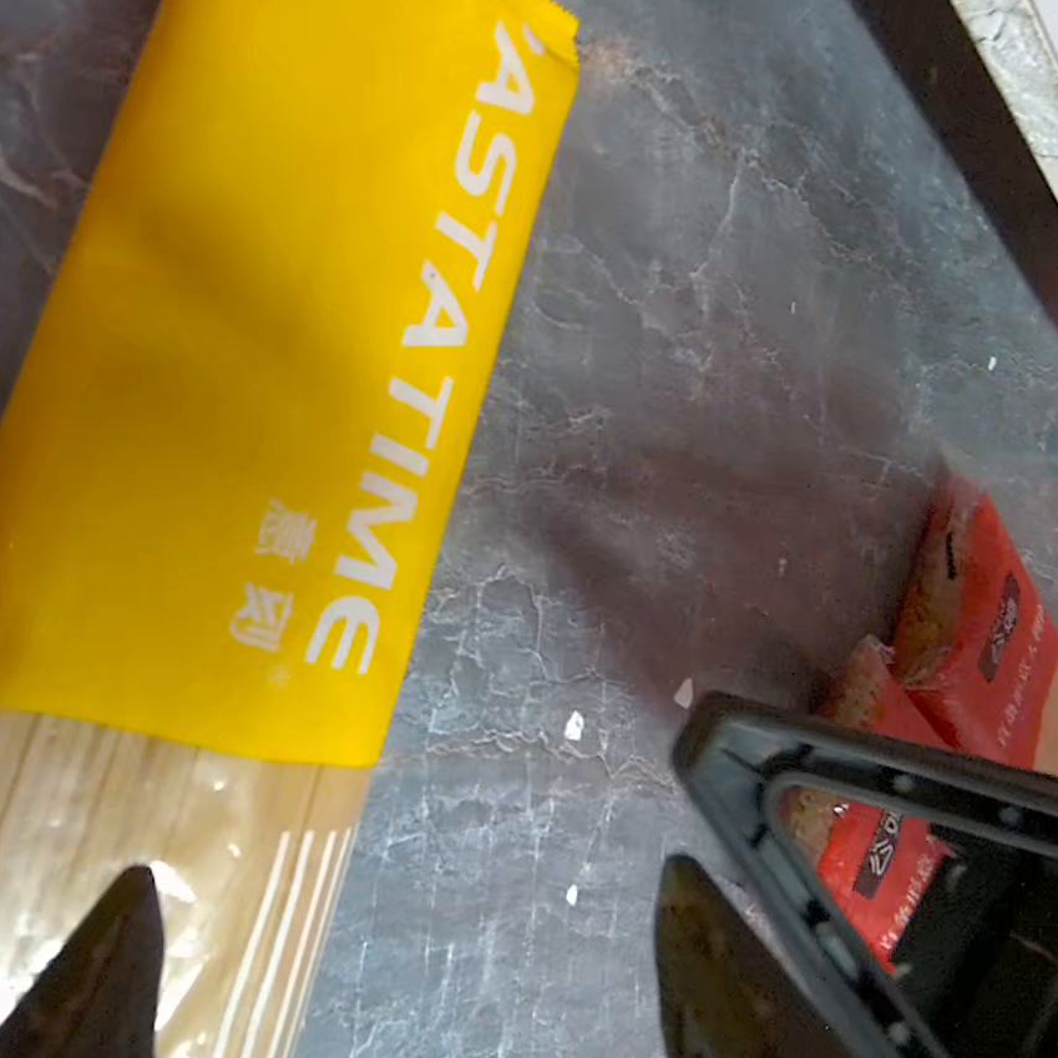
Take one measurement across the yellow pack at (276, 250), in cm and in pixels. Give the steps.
Real size ≈ 7.8 cm
Edges: (92, 186), (502, 329)
Size in the image = √((502 - 92)² + (329 - 186)²) = 434 px
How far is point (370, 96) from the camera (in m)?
0.146
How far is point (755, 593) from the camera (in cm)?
27.1
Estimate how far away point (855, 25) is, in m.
0.287
